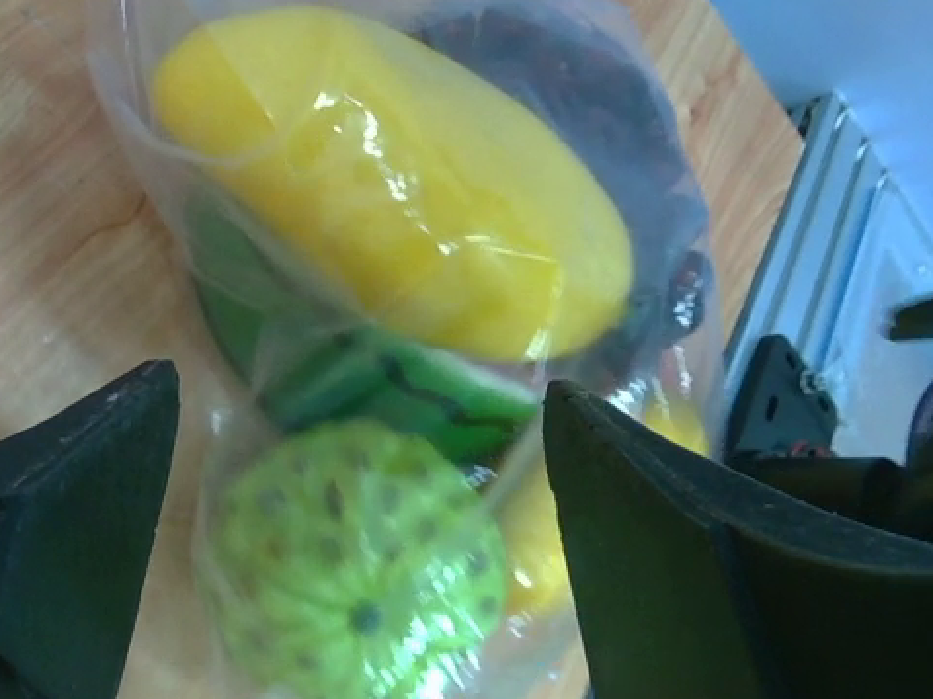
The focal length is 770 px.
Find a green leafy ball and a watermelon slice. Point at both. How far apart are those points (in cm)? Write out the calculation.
Green leafy ball: pixel (346, 561), depth ≈ 17.1 cm
Watermelon slice: pixel (389, 385), depth ≈ 19.1 cm
Difference in the image plane ≈ 3.9 cm
Depth difference = 19.1 - 17.1 = 2.0 cm
Distance = √(difference in the image plane² + depth difference²) = √(3.9² + 2.0²) = 4.4 cm
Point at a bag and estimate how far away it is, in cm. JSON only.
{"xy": [369, 209], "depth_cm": 15.9}
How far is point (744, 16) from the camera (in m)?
0.51
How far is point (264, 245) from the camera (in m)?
0.18
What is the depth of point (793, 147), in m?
0.47
